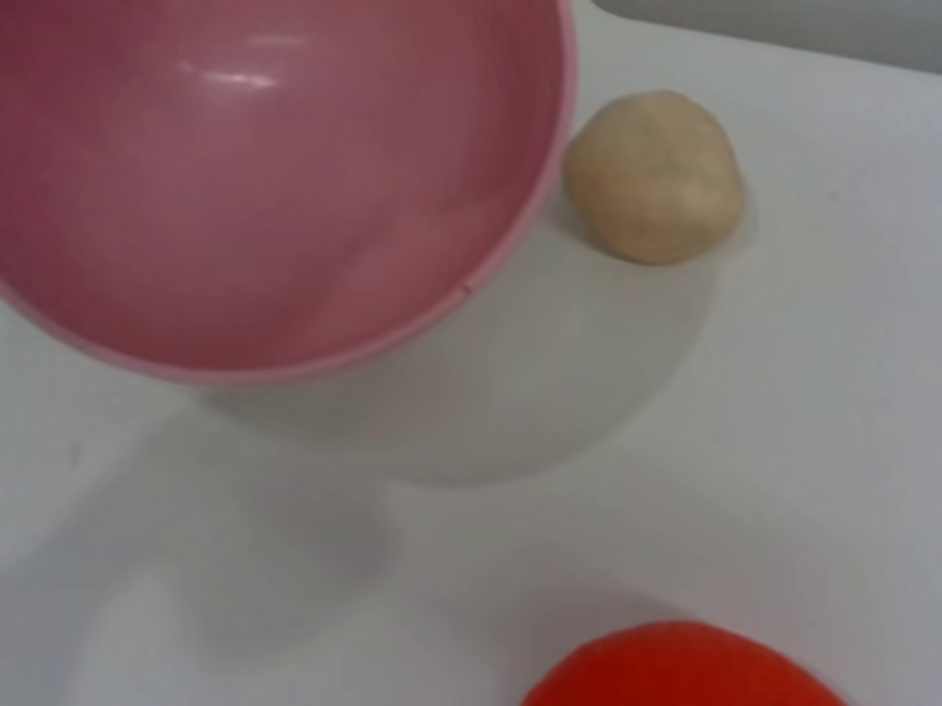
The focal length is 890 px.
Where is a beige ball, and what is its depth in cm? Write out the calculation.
Position in the image: (654, 177)
Edge pixels: (621, 98), (683, 262)
Apparent size = sqrt((683 - 621)**2 + (262 - 98)**2) = 175 px
Actual size ~ 5.8 cm
Depth = focal length * actual size / apparent size = 890 * 5.8 / 175 = 29.5 cm
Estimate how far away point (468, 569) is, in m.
0.267
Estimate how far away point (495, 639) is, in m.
0.255
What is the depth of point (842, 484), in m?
0.263
